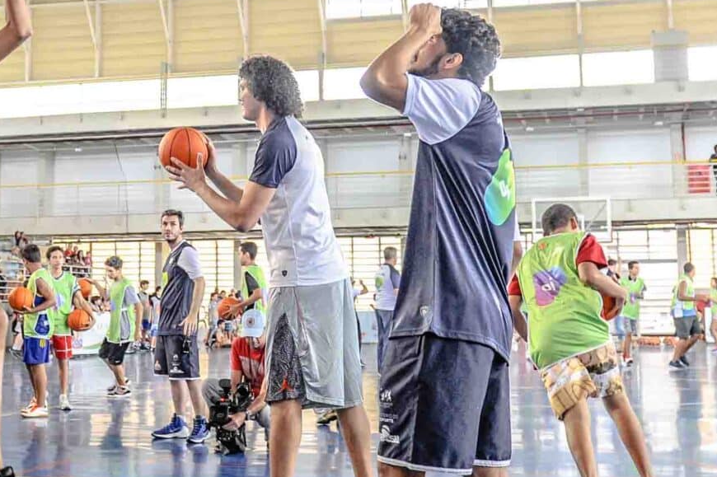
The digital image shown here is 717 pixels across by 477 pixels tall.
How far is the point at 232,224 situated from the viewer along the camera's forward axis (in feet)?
15.5

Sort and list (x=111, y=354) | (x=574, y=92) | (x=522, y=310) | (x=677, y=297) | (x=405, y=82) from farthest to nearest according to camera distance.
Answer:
(x=574, y=92) → (x=677, y=297) → (x=111, y=354) → (x=522, y=310) → (x=405, y=82)

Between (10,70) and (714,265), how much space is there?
21118mm

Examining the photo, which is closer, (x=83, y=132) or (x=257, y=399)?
(x=257, y=399)

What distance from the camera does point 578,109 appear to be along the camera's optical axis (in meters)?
30.0

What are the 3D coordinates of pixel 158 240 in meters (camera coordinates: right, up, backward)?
(-5.99, -0.07, -33.76)

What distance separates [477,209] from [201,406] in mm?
7656

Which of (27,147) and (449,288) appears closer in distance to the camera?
(449,288)

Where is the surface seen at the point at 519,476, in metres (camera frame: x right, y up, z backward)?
(1.06, -1.57, -7.86)

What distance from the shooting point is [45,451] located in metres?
8.95

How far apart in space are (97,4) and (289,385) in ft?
94.5

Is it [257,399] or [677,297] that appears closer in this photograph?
[257,399]

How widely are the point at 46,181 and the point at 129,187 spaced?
280 centimetres

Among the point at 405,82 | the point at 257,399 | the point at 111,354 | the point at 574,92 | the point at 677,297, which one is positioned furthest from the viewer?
the point at 574,92

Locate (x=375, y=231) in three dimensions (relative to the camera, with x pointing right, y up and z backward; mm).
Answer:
(430, 201, -31161)

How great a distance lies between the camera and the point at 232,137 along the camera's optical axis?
32.5 metres

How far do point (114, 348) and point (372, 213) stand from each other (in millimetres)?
16472

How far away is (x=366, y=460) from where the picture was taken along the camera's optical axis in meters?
5.67

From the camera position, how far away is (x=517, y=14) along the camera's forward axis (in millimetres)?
31326

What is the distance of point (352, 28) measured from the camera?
31.7m

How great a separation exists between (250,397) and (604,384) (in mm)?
3646

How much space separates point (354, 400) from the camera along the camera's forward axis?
5604 millimetres

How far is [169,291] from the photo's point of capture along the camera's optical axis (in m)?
9.90
